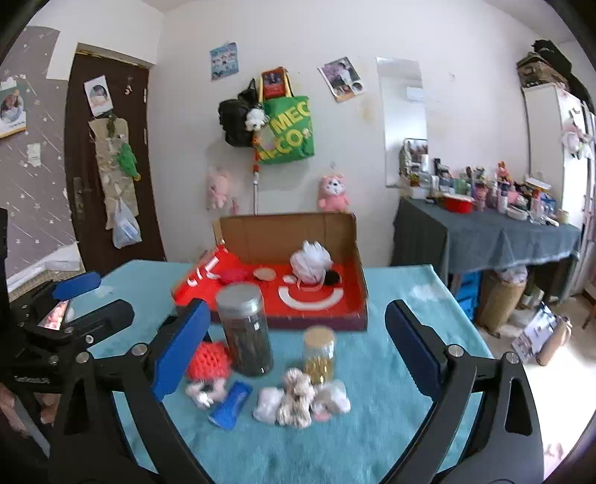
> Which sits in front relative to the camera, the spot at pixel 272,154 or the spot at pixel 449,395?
The spot at pixel 449,395
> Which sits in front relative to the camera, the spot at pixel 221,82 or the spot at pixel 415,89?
The spot at pixel 415,89
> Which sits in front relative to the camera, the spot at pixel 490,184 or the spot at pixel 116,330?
The spot at pixel 116,330
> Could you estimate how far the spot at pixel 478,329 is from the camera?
1034 mm
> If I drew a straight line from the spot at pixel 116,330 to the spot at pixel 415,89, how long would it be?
1664 mm
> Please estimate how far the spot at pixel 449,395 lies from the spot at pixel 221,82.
1756 mm
